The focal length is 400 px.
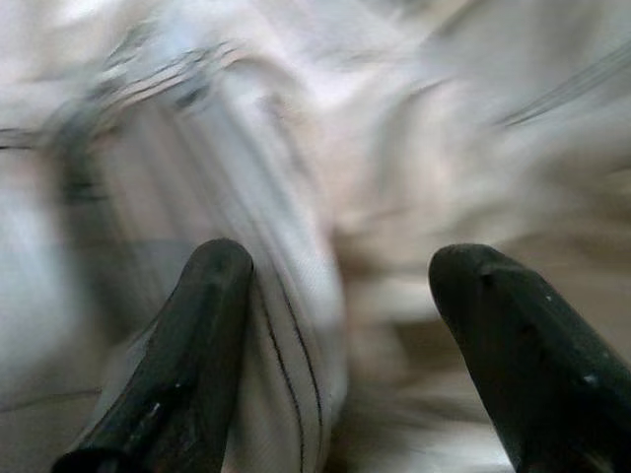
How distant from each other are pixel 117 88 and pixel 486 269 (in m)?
0.117

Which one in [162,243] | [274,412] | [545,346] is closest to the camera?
[545,346]

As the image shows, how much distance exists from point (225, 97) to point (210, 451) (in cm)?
9.0

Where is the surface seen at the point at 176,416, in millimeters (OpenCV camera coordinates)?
(-19, 26, 57)

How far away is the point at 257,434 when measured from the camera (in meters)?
0.082

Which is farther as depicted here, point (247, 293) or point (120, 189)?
point (120, 189)

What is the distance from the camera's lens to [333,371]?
0.310 ft

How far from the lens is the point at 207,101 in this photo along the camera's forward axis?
0.115 m

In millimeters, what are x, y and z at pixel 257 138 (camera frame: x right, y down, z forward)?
(-15, -26, 110)

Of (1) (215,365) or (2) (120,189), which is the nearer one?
(1) (215,365)

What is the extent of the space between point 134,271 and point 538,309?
97mm

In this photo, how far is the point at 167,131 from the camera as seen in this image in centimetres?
11.6

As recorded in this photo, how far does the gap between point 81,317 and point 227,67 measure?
0.267ft

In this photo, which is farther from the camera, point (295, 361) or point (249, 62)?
point (249, 62)

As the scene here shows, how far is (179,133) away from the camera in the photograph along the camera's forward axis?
114 millimetres

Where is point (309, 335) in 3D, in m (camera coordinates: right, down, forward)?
(0.000, 0.024, 0.092)

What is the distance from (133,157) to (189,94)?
0.97 inches

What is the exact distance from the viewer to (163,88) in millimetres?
120

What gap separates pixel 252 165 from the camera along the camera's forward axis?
107 millimetres

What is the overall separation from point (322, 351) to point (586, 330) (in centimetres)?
5.2

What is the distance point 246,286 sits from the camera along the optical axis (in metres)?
0.085

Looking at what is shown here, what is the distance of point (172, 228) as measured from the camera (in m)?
0.110

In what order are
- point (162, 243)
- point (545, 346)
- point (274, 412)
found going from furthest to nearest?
point (162, 243)
point (274, 412)
point (545, 346)
